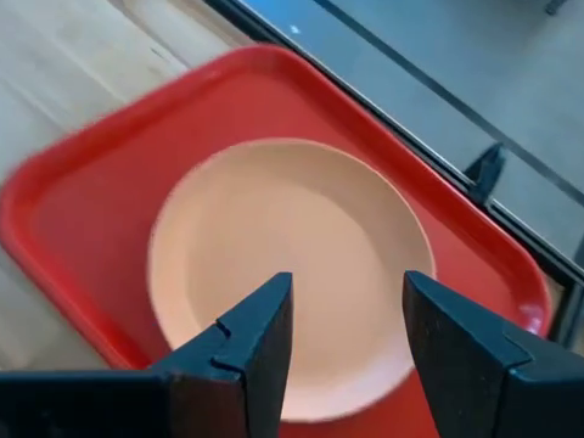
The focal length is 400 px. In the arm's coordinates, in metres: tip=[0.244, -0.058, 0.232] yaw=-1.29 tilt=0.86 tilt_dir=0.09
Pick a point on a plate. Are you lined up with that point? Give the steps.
Plate: pixel (282, 254)
Spot straight below the gripper: (264, 376)
Offset right in the image ≈ 0.012 m
Offset up in the image ≈ 0.109 m
Image right, in the arm's axes = (cos(yaw), sin(yaw)) = (cos(-1.29), sin(-1.29)) = (0.277, -0.961)
Image up, in the arm's axes = (-sin(yaw), cos(yaw)) = (0.961, 0.277)
Move = offset right × image right + offset up × image up = 0.012 × (0.277, -0.961) + 0.109 × (0.961, 0.277) = (0.108, 0.019) m
New position = tip + move = (0.244, -0.058) + (0.108, 0.019) = (0.352, -0.039) m
Length of the move = √(0.108² + 0.019²) = 0.110 m
Lined up (within 0.02 m)? 0.110 ≥ 0.02, so no
